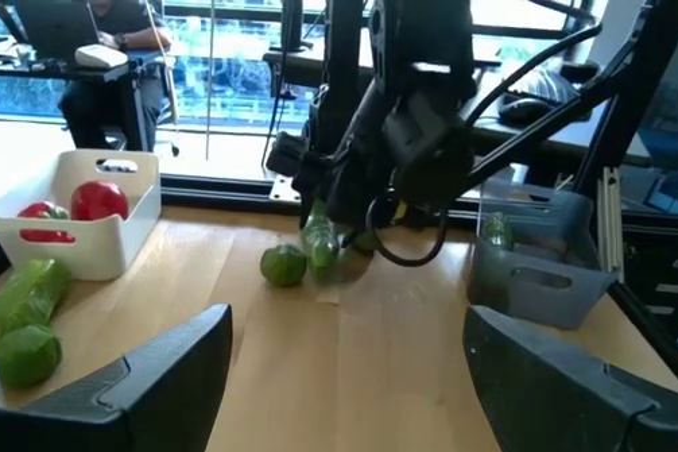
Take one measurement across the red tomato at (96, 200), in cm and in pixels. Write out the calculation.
Real size ≈ 6.4 cm
Edges: (72, 200), (127, 200)
Size in pixels = 127 − 72 = 55 px
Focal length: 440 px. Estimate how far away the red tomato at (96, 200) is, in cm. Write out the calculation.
Distance = focal length × real size ÷ size in pixels = 440 × 6.4 ÷ 55 = 51.2 cm
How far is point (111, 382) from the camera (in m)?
0.065
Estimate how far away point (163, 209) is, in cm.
63.1
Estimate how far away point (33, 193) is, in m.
0.524
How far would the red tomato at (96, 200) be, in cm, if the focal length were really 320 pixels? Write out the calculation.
Distance = focal length × real size ÷ size in pixels = 320 × 6.4 ÷ 55 = 37.2 cm
